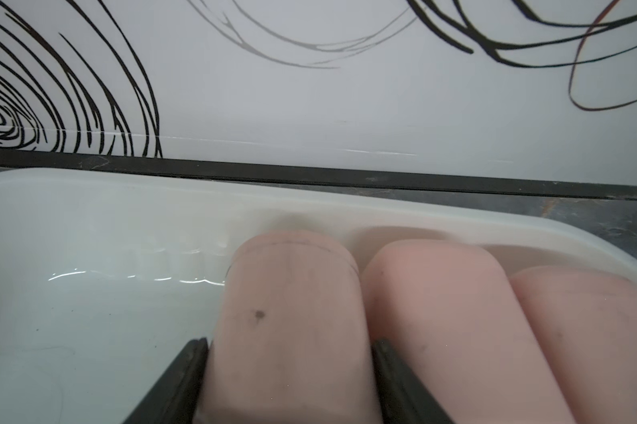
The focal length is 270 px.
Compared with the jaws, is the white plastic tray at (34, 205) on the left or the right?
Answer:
left
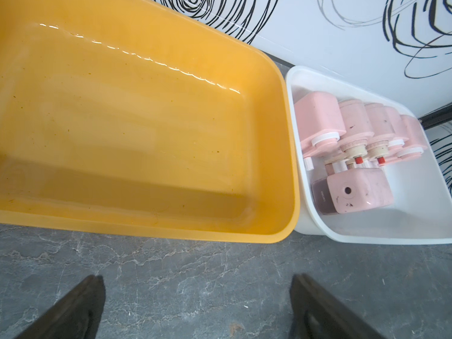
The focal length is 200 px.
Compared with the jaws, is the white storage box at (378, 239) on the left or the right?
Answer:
right
